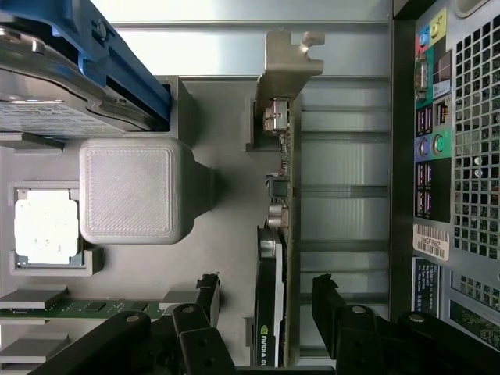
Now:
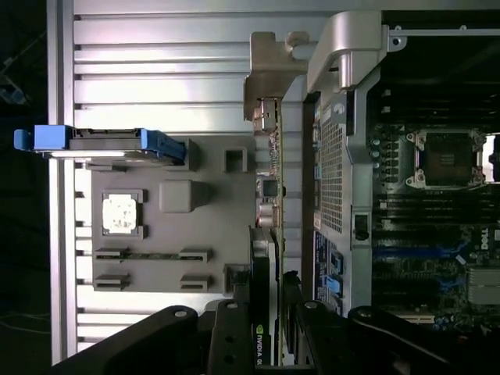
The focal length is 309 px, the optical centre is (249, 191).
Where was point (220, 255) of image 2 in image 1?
[238, 300]
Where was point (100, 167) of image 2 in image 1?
[0, 136]
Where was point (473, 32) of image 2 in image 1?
out of view
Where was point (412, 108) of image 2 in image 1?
out of view
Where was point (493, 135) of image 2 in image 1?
out of view
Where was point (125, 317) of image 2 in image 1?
out of view
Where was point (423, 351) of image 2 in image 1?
on the gripper
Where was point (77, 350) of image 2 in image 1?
out of view
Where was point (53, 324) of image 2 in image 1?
out of view
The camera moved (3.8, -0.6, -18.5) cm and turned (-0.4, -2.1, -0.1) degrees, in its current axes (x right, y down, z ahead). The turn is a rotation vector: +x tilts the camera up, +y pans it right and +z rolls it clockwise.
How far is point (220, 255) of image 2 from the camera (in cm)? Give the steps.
Match in image 1: (238, 300)
Lens distortion: small
With the camera's turn undone = (238, 300) rotated by (0.4, 2.1, 0.1) degrees = (249, 298)
Disparity in y = 298 − 255 = 43 px
Pixels from centre = 298 − 191 = 107 px
Depth = (focal length × move down − pixels from centre × move ahead) / disparity = (309 × (-0.6) − 107 × (-18.5)) / 43 = (-185.4 − (-1979.5)) / 43 = 1794.1 / 43 = 41.7 cm
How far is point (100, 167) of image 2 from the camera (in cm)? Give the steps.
Match in image 1: (0, 136)
Lens distortion: small
With the camera's turn undone = (0, 136) rotated by (0.4, 2.1, 0.1) degrees = (18, 135)
Disparity in x = 18 − 100 = -82 px
Pixels from centre = 18 − 249 = -231 px
Depth = (focal length × move right − pixels from centre × move ahead) / disparity = (309 × 3.8 − (-231) × (-18.5)) / (-82) = (1174.2 − 4273.5) / (-82) = -3099.3 / (-82) = 37.8 cm
